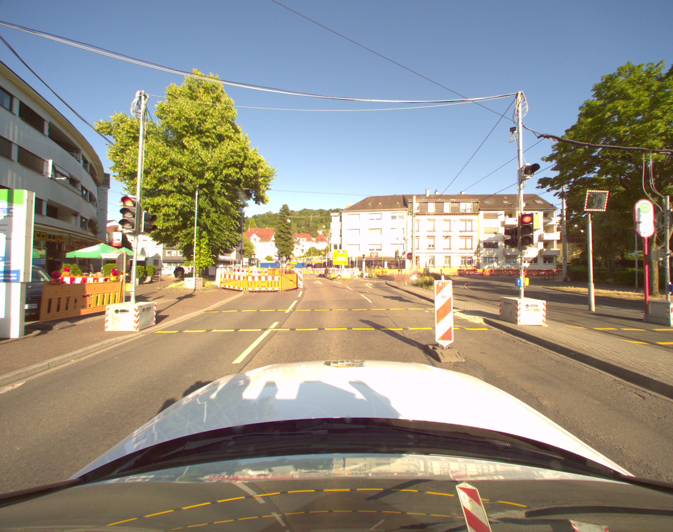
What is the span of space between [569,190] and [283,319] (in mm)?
19624

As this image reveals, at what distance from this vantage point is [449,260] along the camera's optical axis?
155 feet

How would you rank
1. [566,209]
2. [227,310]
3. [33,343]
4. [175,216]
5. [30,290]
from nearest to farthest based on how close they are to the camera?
1. [33,343]
2. [30,290]
3. [227,310]
4. [175,216]
5. [566,209]

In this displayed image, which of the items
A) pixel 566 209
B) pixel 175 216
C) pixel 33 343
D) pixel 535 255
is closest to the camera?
pixel 33 343

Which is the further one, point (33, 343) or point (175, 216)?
point (175, 216)

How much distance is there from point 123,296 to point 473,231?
50.4 meters

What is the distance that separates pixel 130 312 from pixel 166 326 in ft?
3.16

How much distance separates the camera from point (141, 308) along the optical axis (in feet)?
20.6

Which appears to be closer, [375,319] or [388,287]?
[375,319]

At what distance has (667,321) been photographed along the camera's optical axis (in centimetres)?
703

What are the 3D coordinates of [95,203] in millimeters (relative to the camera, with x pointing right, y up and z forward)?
(-26650, 6582, 27301)

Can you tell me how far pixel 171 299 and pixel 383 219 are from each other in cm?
4146

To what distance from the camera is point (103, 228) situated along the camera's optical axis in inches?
1242

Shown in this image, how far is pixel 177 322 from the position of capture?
7.31 meters

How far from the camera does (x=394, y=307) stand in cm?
915

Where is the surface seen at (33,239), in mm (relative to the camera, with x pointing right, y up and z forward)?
(-6499, 516, 5320)

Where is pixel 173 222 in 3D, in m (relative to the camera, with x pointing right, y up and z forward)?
(-9.72, 2.42, 14.60)

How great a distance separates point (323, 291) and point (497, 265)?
42.9 meters

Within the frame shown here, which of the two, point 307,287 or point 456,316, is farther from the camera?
point 307,287

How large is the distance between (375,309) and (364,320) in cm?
193

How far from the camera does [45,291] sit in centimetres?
624

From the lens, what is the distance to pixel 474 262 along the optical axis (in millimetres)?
46739

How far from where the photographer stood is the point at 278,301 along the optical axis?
11.3 m
